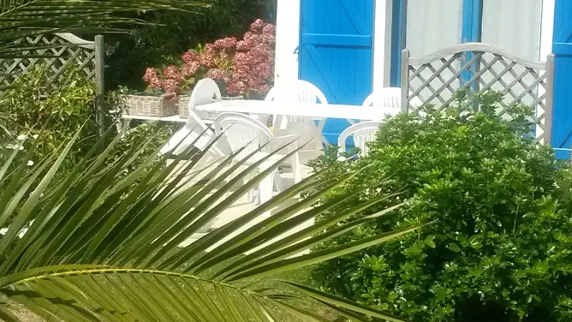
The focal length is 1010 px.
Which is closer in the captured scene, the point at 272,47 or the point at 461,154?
the point at 461,154

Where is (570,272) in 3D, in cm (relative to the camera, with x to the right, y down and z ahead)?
(120, 47, 421)

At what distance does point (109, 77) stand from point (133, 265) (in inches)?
490

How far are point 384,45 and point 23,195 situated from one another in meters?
7.23

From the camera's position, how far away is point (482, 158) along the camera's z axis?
4.52 metres

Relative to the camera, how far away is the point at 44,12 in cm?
302

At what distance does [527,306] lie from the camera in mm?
4289

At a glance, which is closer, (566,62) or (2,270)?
(2,270)

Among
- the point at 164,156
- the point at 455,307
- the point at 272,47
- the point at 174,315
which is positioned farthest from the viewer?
the point at 272,47

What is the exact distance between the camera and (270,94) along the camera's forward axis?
9.12 m

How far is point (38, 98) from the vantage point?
7.02 m

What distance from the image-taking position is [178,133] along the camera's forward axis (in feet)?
25.9

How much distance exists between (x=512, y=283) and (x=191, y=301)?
265cm

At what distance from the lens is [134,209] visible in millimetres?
2074

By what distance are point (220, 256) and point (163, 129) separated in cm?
596

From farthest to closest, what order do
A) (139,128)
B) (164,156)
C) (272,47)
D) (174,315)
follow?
(272,47) → (139,128) → (164,156) → (174,315)

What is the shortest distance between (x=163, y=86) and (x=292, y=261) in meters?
10.1

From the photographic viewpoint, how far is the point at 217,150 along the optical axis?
7444mm

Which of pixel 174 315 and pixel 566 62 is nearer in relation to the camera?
pixel 174 315

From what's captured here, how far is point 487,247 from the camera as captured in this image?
14.3ft

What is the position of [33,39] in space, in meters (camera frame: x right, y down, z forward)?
(-2.14, -1.03, 8.60)

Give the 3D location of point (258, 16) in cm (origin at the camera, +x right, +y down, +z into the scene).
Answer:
(-40, -209, 1467)

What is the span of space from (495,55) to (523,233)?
225 centimetres
